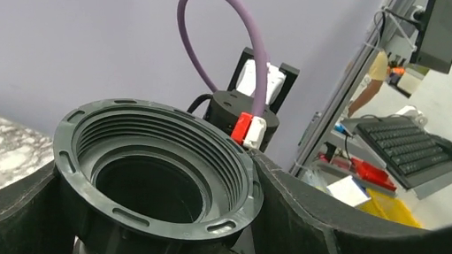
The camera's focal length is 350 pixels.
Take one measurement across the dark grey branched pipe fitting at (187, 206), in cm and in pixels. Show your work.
Real size ≈ 6.1 cm
Opposite edges: (66, 213), (262, 202)
Size in the image = √((262 - 66)² + (213 - 202)²) = 196 px
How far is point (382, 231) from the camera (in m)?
0.063
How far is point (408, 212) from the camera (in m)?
2.752
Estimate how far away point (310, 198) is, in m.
0.089
